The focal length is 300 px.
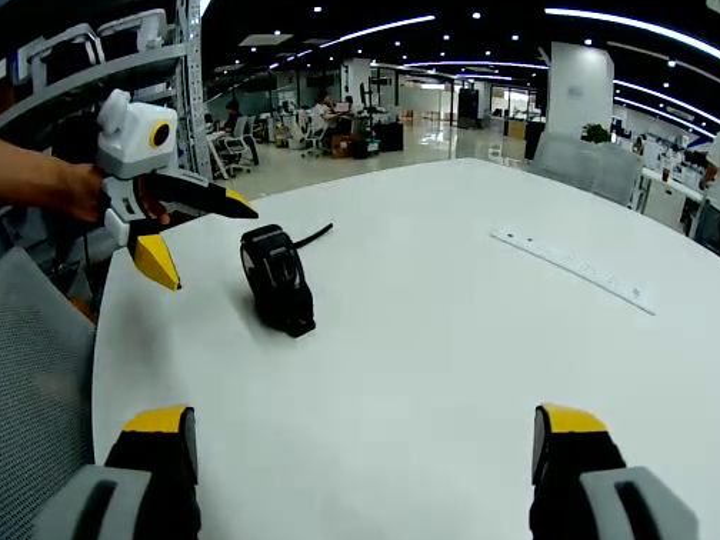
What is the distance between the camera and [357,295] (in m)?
0.332

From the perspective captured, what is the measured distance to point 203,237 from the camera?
484mm

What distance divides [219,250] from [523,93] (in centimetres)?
644.7

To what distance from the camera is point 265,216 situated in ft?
1.802

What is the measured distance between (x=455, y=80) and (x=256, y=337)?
6283 mm

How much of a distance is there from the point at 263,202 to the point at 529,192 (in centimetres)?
65.6

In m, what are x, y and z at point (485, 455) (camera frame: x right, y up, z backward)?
(0.084, -0.127, -0.166)

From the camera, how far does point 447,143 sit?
478.2cm

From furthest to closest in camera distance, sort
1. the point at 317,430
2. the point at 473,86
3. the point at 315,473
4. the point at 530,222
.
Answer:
the point at 473,86
the point at 530,222
the point at 317,430
the point at 315,473

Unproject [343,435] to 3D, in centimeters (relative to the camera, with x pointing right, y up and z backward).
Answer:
(-1.2, -11.6, -18.9)

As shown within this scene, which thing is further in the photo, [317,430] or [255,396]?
[255,396]

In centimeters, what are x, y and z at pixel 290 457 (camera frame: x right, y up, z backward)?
(-4.8, -12.7, -17.3)

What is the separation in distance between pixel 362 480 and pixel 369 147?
16.056ft

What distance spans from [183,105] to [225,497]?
1631 millimetres

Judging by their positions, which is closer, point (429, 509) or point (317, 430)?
point (429, 509)

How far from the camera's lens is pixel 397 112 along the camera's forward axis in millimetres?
4962

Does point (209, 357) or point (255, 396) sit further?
point (209, 357)

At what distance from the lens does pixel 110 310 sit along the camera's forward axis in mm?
307

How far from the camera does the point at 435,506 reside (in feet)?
0.455

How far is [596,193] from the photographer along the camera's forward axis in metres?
0.810

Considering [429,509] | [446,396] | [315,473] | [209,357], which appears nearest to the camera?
[429,509]

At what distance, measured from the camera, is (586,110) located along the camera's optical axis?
11.410 ft

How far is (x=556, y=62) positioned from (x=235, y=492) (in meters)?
6.207
